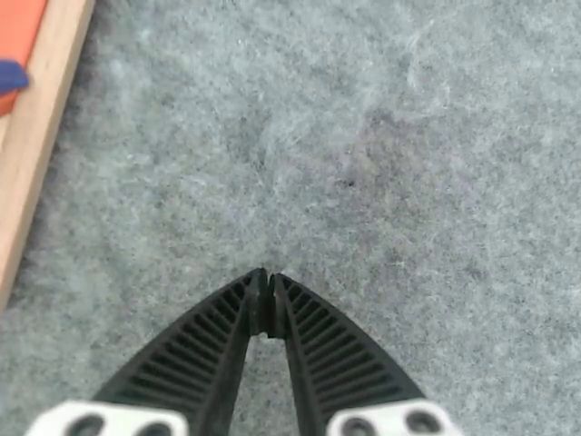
What's the depth to pixel (294, 250)?
Options: 18.1 inches | 3.2 inches | 10.2 inches | 5.8 inches
Answer: 5.8 inches
Distance between pixel (516, 258) and pixel (408, 181) please
Options: 2.3 inches | 4.6 inches
Answer: 2.3 inches
For pixel (516, 258) and pixel (221, 84), which is farther from the camera?
Options: pixel (221, 84) | pixel (516, 258)
Answer: pixel (516, 258)
how far away is pixel (508, 192) from the camera in this shot
Options: 12.8 inches | 6.8 inches
Answer: 6.8 inches
Compute the depth of pixel (530, 376) in camera coordinates.
Options: 6.6 inches | 14.4 inches
Answer: 6.6 inches
